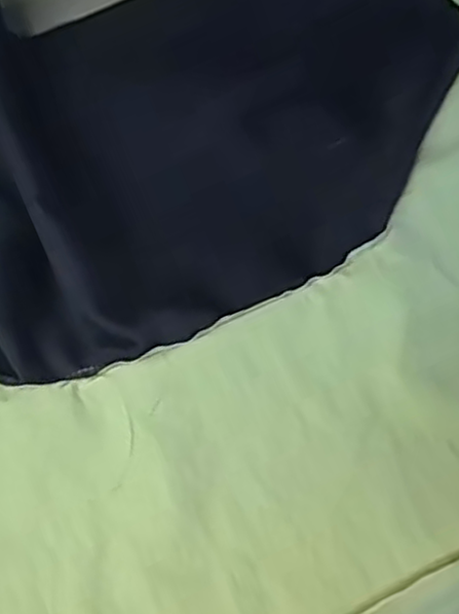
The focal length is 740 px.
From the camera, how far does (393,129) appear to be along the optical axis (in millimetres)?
462

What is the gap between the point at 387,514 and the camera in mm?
410

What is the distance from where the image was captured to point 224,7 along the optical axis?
0.55 m

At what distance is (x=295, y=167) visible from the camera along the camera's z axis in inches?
18.72

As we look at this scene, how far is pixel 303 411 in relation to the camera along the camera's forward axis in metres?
0.42

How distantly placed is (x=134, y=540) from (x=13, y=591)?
2.64 inches

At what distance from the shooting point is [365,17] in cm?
51.8

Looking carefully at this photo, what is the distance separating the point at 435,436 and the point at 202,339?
0.14m

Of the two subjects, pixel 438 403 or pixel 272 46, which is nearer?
pixel 438 403

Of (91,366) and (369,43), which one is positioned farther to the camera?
(369,43)

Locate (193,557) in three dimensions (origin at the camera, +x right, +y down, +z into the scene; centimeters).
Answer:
(-1.9, 13.1, 40.2)

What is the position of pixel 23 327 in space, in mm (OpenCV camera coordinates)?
(-121, 11, 433)

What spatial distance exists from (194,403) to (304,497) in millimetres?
78

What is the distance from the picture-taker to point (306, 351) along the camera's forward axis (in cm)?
42.7

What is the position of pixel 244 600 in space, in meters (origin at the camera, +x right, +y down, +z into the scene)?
(0.008, 0.150, 0.396)

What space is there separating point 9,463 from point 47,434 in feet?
0.08

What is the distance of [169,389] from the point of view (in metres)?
0.41

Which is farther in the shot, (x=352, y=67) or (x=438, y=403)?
(x=352, y=67)

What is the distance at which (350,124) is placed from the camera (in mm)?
473

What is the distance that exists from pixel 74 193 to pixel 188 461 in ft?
0.60

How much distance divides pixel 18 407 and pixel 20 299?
0.06m
